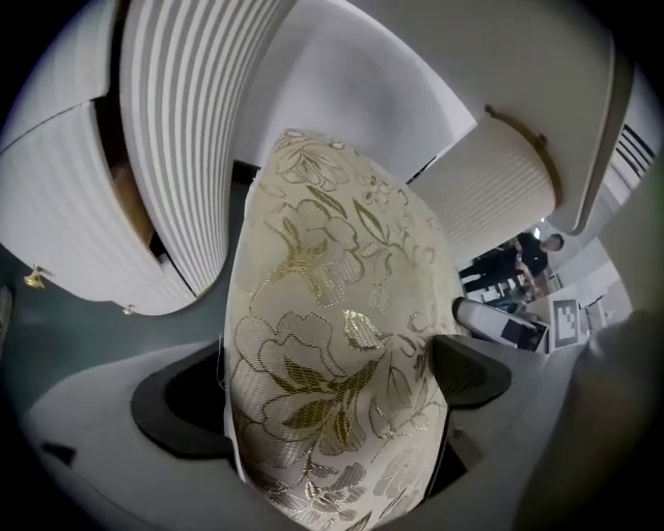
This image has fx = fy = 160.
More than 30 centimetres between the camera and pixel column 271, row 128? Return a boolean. true
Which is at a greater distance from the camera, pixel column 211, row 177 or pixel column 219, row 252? It would be pixel column 219, row 252.
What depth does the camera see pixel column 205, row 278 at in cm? It's 32.1 centimetres away.
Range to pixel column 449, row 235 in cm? Looks like 34.2 centimetres.
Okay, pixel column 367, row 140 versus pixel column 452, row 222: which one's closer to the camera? Closer: pixel column 452, row 222
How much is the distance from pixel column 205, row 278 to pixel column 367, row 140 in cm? Just about 70.1 centimetres.
